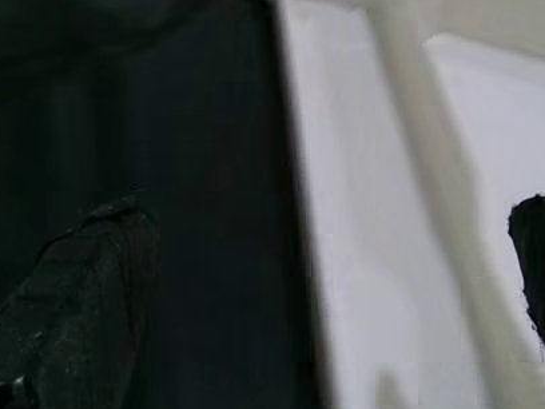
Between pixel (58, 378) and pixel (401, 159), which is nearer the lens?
Pixel (58, 378)
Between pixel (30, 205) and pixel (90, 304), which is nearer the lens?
Pixel (90, 304)
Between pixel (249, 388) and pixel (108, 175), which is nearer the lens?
Pixel (249, 388)
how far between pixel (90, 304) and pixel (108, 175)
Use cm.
16.4 cm
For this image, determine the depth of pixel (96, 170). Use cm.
23.1 cm
